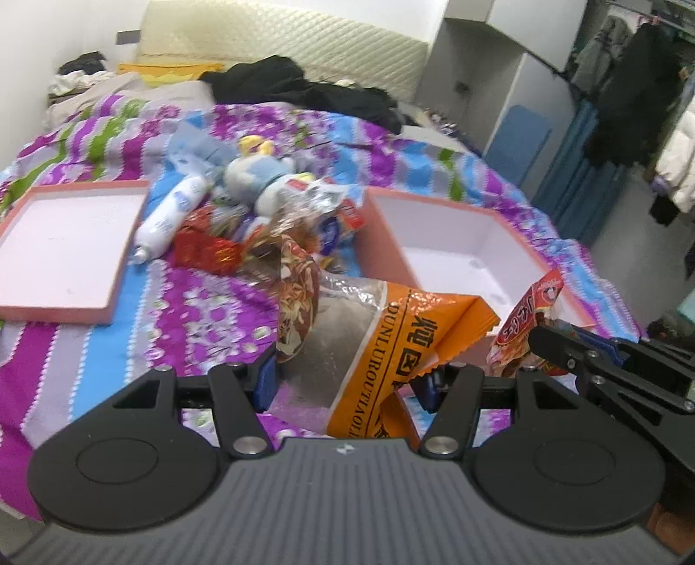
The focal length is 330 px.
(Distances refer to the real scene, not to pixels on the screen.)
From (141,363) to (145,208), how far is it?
1.122 ft

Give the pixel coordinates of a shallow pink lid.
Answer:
(65, 244)

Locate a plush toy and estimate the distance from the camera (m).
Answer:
(265,178), 0.540 m

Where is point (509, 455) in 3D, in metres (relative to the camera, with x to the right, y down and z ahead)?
(0.033, 0.037, 0.052)

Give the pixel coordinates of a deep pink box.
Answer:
(456, 248)

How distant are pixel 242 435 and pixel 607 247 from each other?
8.724 ft

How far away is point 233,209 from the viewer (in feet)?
1.950

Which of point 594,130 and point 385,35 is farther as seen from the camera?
point 385,35

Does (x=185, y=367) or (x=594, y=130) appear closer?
(x=185, y=367)

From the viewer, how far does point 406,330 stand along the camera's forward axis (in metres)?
0.111

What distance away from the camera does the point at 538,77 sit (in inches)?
61.62

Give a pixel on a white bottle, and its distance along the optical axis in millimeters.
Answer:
(172, 217), 462 millimeters

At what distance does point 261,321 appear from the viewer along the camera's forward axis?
1.353 feet

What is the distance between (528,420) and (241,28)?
2.101m

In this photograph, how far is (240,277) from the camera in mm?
462

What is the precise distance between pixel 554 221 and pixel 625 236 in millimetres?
617

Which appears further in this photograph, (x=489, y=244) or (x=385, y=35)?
(x=385, y=35)

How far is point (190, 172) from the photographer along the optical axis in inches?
22.01

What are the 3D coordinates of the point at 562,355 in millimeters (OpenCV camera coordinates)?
(112, 43, 138)

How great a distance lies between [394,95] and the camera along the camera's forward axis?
1922 millimetres

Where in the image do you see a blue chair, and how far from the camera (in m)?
[517, 144], 1.662 m

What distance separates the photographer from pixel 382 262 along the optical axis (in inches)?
18.21
